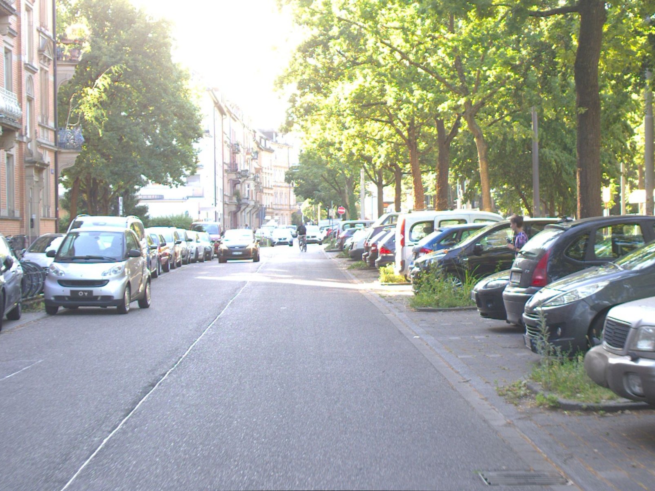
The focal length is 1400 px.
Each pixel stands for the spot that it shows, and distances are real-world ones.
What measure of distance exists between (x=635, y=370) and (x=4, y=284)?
515 inches

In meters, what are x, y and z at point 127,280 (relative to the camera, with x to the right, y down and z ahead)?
(-3.53, 0.61, 24.84)

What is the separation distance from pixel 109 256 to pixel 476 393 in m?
13.6

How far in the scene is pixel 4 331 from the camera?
20.7 metres

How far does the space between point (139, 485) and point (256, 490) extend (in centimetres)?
72

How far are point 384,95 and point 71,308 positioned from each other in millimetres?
26316

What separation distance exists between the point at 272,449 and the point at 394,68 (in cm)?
3923

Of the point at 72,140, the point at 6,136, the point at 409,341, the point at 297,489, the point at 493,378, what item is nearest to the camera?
the point at 297,489

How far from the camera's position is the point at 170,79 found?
69.8 m

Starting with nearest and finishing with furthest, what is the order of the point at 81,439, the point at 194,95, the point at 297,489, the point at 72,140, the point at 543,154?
the point at 297,489
the point at 81,439
the point at 72,140
the point at 543,154
the point at 194,95

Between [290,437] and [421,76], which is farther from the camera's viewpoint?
[421,76]

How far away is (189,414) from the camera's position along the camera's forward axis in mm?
11360

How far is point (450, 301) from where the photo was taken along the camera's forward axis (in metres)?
23.9

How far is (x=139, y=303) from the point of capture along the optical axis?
24960mm

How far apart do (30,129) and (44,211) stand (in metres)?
8.54

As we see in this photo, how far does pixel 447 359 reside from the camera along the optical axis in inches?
625

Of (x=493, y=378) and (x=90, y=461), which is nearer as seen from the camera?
(x=90, y=461)

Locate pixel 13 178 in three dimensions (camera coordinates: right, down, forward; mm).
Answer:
(-10592, -2240, 47229)

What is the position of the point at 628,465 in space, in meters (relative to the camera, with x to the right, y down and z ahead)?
(1.87, 1.36, 8.75)

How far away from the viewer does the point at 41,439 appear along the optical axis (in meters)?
10.1

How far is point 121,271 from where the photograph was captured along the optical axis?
977 inches

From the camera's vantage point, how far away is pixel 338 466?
29.5 ft

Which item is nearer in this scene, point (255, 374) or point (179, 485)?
point (179, 485)
